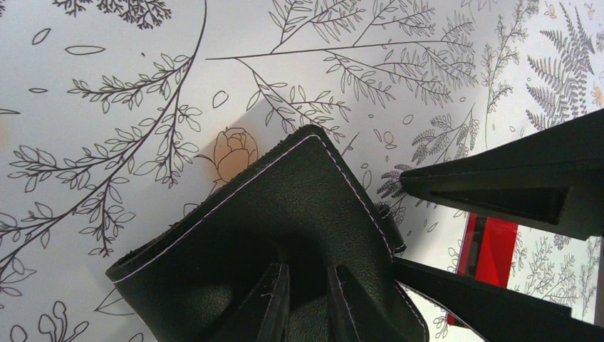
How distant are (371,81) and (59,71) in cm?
11.2

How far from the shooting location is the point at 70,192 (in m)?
0.083

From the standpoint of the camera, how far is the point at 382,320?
0.060 metres

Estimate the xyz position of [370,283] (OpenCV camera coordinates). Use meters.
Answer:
(0.024, 0.040, 0.109)

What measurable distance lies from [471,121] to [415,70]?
0.052 m

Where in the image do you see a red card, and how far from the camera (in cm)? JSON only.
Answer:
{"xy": [495, 246], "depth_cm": 18.7}

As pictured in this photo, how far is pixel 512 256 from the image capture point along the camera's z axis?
7.74 inches

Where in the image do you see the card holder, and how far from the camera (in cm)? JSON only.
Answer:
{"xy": [285, 193], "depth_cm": 9.4}

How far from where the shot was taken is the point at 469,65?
17.6 centimetres

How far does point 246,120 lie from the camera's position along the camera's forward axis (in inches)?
4.28

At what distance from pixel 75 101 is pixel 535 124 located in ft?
0.860

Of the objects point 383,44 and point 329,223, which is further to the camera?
point 383,44

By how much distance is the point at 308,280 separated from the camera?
0.099 meters

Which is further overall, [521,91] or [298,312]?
[521,91]

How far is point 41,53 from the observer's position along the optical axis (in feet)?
0.265

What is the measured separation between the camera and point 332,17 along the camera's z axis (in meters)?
0.128

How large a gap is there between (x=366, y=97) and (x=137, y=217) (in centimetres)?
10.1

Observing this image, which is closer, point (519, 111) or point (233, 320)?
point (233, 320)

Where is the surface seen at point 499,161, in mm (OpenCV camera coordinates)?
(68, -3, 106)
